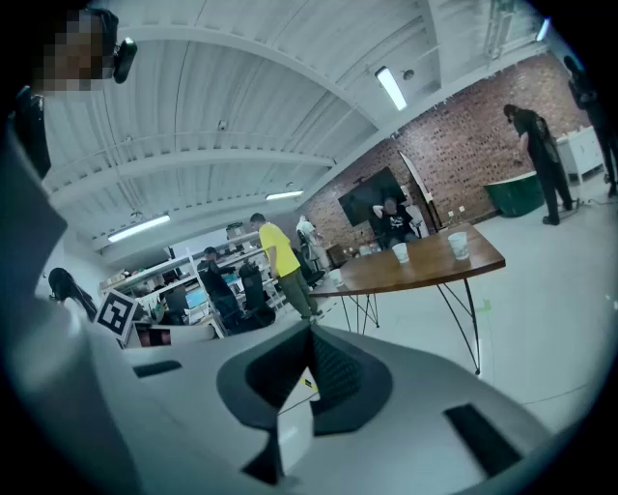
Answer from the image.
**Question:** Which one's nearer, the spot at pixel (400,168) or the spot at pixel (215,174)? Format: JSON
**Answer:** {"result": "spot at pixel (215,174)"}

**Question:** How far into the scene is the spot at pixel (177,187), counting from the camera? Report lengths in centimetres. Format: JSON
**Answer:** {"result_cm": 197}

**Question:** i need the depth for the spot at pixel (322,230)
Report lengths in centimetres. Format: JSON
**Answer:** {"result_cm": 481}

